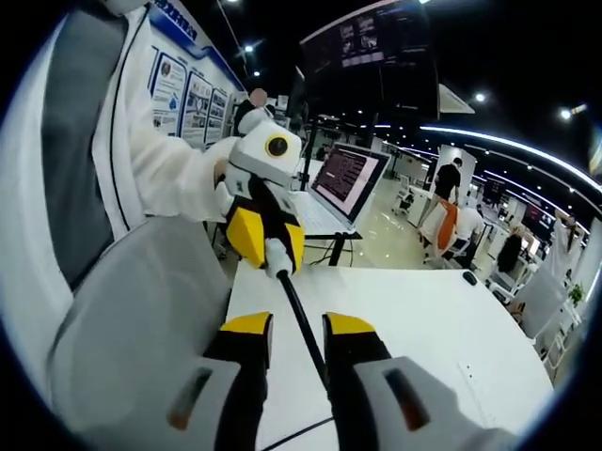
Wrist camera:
From the camera, how far is the surface at [410, 249]? Give it in metres. Just the number.
2.767

From the camera, how far is the surface at [201, 90]? Give it in metres. Just the number.
2.050

From the camera, how far is the surface at [385, 199]? Give it in metres. Just the number.
4.666

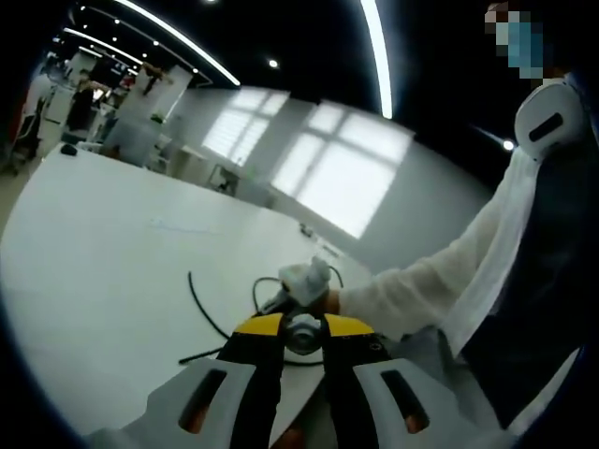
From the camera, how far is the surface at [144, 297]? Give it in metres. Just the number.
0.246

From the camera, how far is the surface at [210, 97]? Give it in metres. Just the number.
3.853

From the camera, how far is the surface at [353, 231]? Give it in metres. Just the number.
2.503

